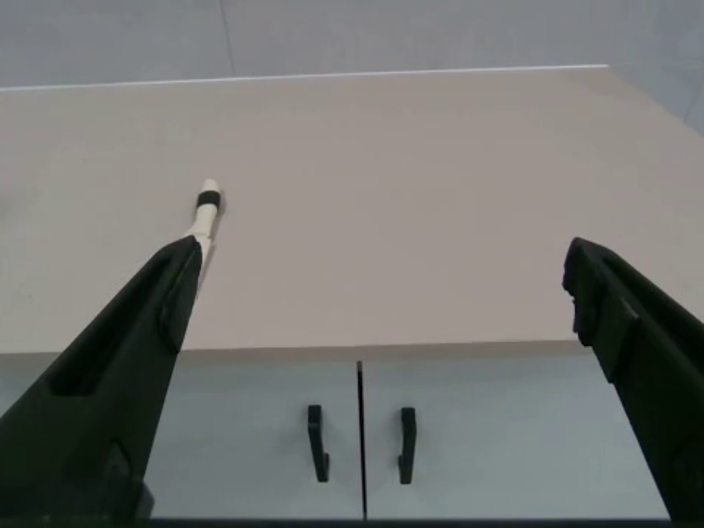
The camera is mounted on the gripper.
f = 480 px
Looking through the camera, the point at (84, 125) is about 0.65 metres away.
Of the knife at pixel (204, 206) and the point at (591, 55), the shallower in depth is the knife at pixel (204, 206).
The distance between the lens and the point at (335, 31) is 0.77 metres.
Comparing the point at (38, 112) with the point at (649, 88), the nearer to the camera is the point at (38, 112).
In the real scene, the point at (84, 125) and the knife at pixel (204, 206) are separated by 0.30 metres, point to point.
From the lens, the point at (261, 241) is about 0.47 metres away.
